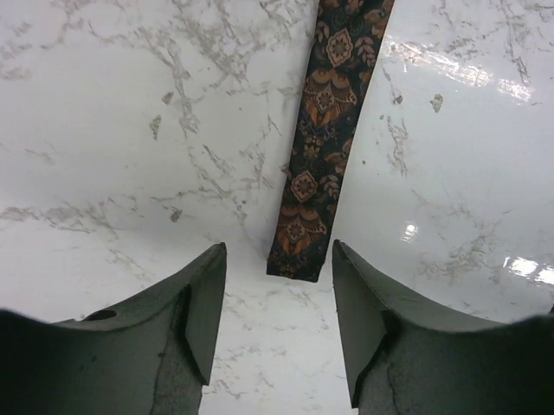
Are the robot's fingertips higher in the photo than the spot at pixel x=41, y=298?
Yes
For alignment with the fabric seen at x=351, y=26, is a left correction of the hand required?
No
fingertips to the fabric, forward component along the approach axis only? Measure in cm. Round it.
Approximately 13 centimetres
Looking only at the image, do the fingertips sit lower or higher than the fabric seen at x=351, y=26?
Lower
